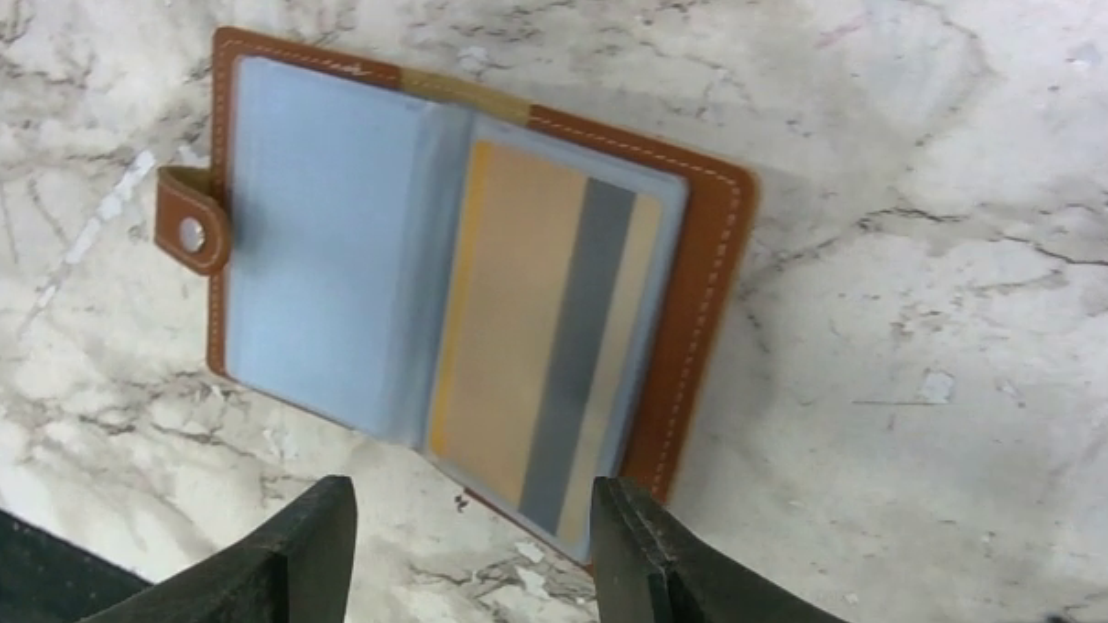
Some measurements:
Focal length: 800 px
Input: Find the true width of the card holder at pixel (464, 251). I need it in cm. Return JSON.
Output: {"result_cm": 9.8}
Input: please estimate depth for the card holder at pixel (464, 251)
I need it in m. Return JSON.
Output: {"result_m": 0.193}
